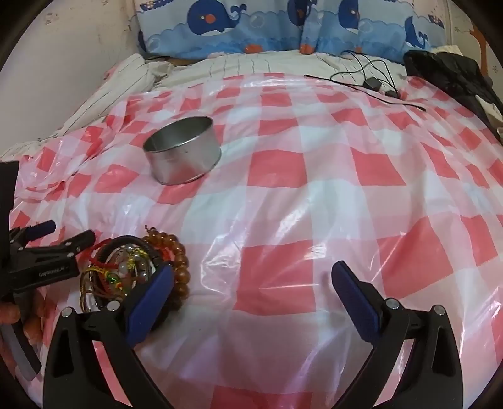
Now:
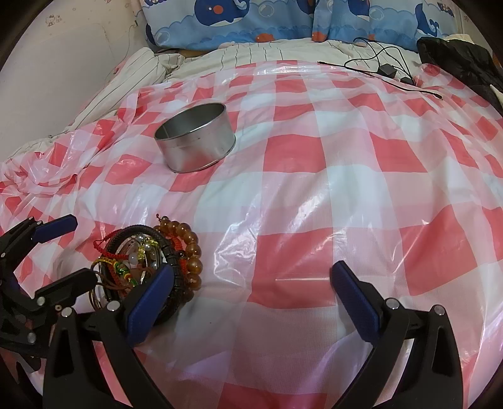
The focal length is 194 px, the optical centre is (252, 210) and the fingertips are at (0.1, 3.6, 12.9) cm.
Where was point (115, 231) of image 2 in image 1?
[104, 241]
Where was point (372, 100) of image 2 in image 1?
[354, 115]
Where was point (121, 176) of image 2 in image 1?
[109, 186]
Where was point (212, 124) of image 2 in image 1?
[199, 138]
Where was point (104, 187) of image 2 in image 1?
[93, 197]
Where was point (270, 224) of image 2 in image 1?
[253, 237]
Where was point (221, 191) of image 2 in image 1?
[207, 205]
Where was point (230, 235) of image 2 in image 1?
[216, 246]
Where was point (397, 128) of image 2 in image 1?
[378, 142]
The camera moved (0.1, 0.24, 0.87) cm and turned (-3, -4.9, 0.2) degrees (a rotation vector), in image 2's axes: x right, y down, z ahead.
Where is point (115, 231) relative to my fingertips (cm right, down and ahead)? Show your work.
Same point in image 1: (104, 241)
Lens distortion: too large to triangulate
Estimated depth ≈ 15.4 cm
Right of the camera ≈ -13.4 cm
Down from the camera ≈ 2.0 cm
From the fingertips = (right, down, depth) - fingertips = (-13.4, 2.0, 15.4) - (0.1, 3.6, 12.9) = (-13.5, -1.6, 2.5) cm
Between the fingers? no
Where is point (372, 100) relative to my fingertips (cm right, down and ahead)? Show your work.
Same point in image 1: (354, 115)
Lens distortion: too large to triangulate
Estimated depth ≈ 19.9 cm
Right of the camera ≈ 16.6 cm
Down from the camera ≈ -15.4 cm
From the fingertips = (right, down, depth) - fingertips = (16.6, -15.4, 19.9) - (0.1, 3.6, 12.9) = (16.5, -19.0, 7.0) cm
Between the fingers? no
